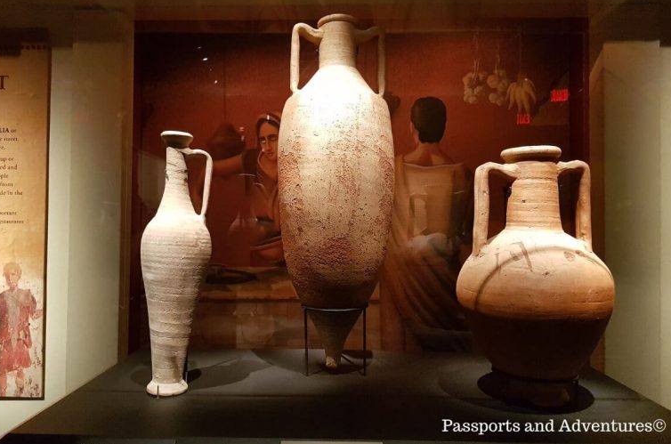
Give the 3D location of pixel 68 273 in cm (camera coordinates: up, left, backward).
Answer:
(-17, 90, -164)

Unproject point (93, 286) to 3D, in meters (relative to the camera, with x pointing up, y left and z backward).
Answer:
(-0.22, 0.83, -1.67)

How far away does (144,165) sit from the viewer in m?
1.67

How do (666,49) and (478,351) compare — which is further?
(478,351)

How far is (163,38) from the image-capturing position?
1.67m

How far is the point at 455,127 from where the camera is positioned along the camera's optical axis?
1.70m

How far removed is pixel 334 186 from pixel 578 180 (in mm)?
771

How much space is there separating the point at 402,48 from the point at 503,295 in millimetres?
939

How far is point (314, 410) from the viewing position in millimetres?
1225

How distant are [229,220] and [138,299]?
0.42 metres

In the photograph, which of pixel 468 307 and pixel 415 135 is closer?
pixel 468 307

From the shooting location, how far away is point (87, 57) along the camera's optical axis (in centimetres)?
160

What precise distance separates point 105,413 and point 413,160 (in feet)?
3.97

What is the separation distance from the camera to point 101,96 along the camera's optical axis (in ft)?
5.34

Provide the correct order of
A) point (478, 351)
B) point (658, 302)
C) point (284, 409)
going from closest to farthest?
point (284, 409)
point (658, 302)
point (478, 351)

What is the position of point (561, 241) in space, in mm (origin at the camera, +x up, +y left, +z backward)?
(-51, -589, -1274)

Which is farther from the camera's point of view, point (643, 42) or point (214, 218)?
point (214, 218)

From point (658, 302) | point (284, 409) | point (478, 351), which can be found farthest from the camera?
point (478, 351)

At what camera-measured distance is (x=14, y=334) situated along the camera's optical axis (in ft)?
5.18

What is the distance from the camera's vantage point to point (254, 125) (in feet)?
5.69

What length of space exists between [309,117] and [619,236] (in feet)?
3.40

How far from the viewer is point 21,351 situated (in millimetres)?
1579

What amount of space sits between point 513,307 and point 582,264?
207 mm
